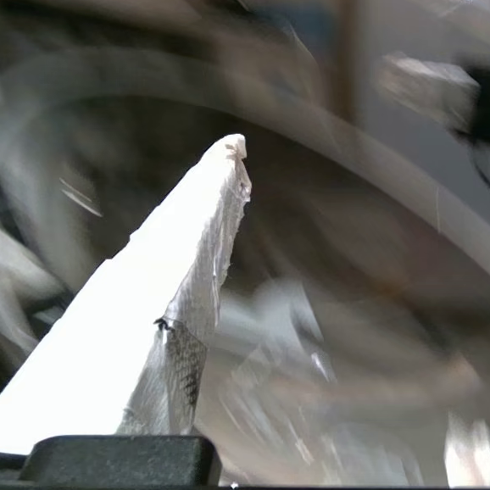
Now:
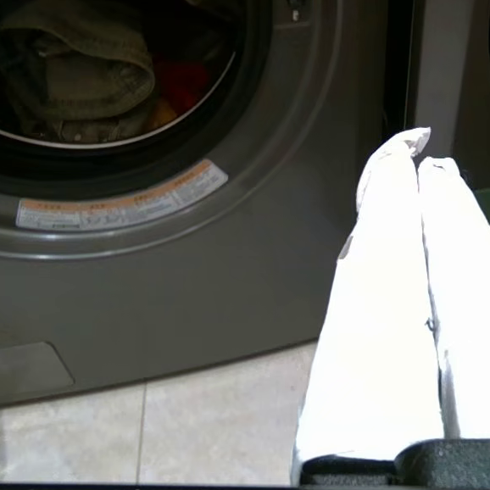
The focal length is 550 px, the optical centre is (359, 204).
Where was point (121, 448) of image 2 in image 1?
out of view
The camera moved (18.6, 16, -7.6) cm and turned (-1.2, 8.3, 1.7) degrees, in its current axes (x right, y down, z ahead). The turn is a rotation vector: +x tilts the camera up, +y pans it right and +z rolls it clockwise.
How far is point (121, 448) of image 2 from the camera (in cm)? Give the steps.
Match in image 1: out of view, so can't triangulate
Depth by eye ≈ 76.9 cm
